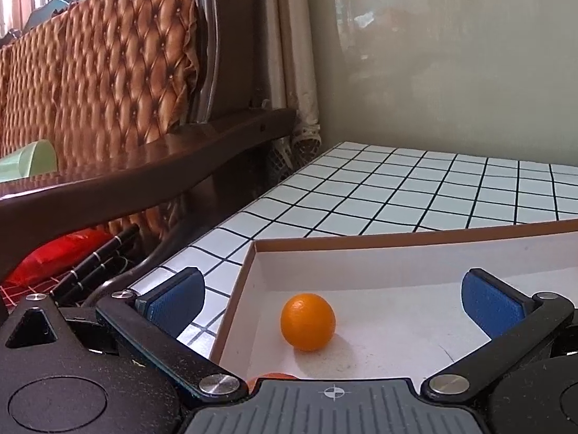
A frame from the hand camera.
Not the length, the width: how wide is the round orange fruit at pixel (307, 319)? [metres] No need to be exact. 0.03 metres
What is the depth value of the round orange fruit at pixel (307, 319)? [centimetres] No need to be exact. 22 centimetres
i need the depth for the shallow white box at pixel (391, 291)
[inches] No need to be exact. 11 inches
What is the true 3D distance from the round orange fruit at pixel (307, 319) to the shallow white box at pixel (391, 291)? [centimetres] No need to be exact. 8 centimetres
